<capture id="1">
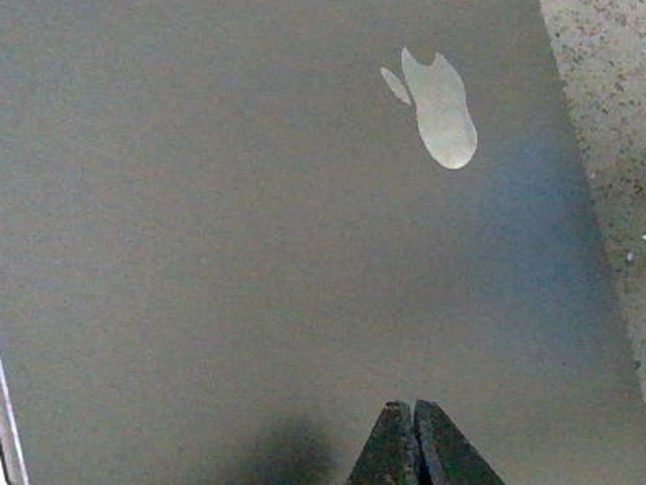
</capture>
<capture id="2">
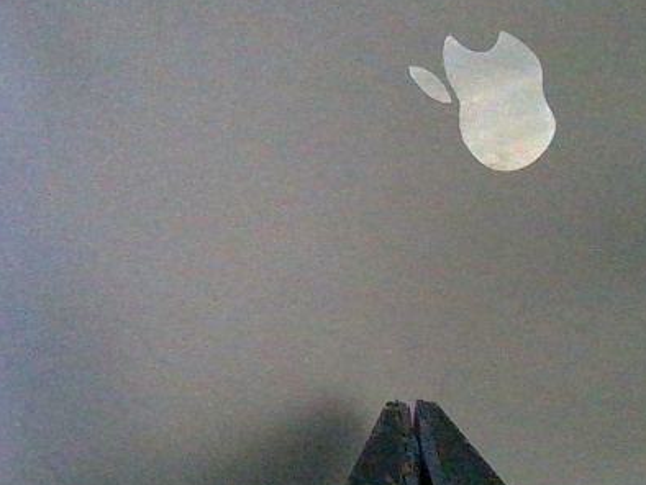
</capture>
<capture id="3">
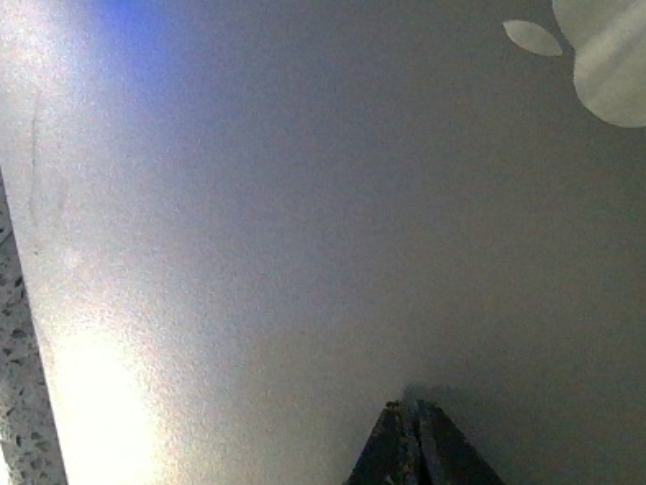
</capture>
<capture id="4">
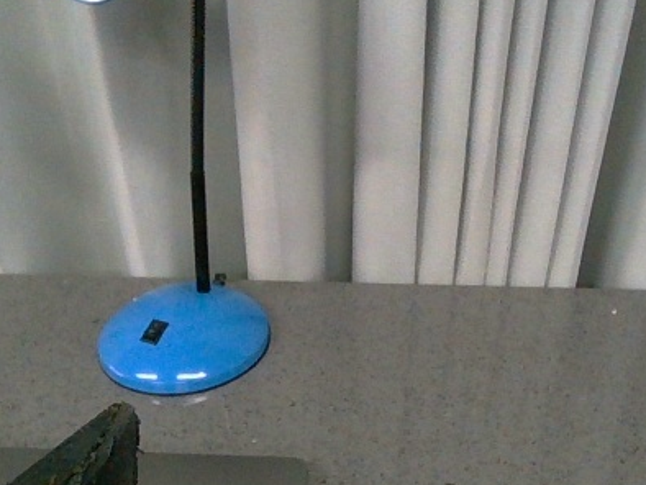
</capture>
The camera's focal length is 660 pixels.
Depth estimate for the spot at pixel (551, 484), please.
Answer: 15.8 inches.
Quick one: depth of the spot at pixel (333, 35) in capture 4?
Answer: 21.3 inches.
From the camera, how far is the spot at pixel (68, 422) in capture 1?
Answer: 3.1 inches.
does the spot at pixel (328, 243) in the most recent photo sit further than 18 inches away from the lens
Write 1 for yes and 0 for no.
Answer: 1
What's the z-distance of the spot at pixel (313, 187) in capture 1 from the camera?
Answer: 4.6 inches.
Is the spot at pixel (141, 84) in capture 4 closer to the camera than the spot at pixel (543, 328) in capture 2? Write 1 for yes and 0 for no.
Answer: 0
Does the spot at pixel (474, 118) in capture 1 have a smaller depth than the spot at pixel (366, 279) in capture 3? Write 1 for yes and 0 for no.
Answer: 0
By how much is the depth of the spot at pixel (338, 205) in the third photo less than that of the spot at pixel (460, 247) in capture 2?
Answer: 1.0 inches.
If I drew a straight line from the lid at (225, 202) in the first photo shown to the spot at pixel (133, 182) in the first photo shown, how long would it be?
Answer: 0.6 inches.
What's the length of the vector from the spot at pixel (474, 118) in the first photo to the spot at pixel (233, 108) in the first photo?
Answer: 3.2 inches.
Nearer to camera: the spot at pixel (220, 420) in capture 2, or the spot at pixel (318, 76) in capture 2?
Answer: The spot at pixel (220, 420) in capture 2.
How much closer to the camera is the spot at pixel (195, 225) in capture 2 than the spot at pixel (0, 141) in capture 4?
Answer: 19.5 inches.
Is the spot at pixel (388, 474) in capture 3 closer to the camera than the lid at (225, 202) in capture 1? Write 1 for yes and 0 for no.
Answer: 1
